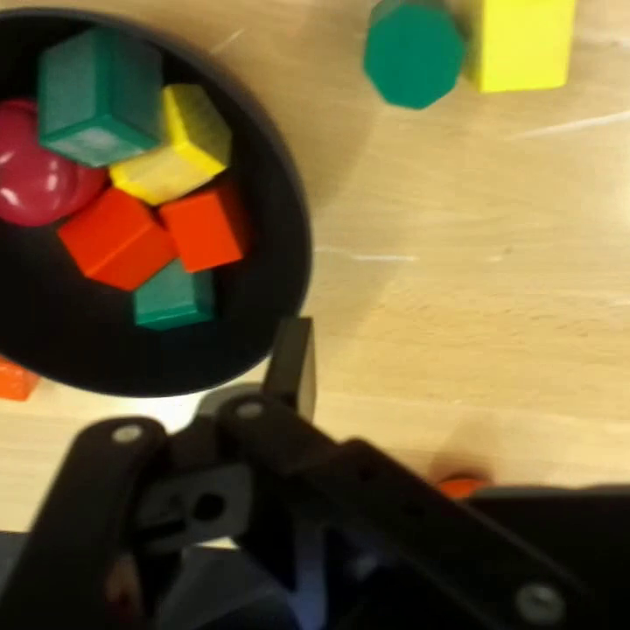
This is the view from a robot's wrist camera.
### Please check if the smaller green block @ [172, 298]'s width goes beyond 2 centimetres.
Yes.

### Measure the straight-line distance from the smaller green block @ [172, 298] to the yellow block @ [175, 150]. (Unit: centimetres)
7.8

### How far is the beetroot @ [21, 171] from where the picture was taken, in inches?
10.0

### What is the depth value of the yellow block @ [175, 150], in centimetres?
26.2

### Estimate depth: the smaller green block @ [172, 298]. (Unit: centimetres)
31.1

